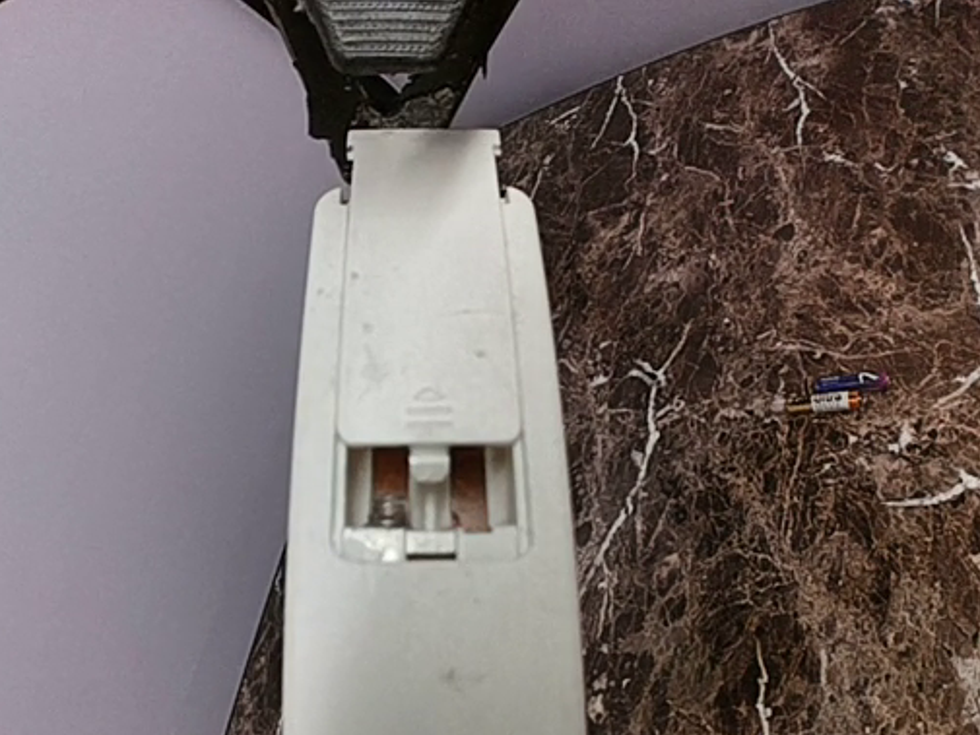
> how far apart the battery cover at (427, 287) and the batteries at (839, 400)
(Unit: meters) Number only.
0.315
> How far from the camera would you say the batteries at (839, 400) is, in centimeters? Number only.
31.1
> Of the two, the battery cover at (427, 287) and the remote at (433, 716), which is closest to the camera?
remote
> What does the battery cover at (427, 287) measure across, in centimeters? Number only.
2.4
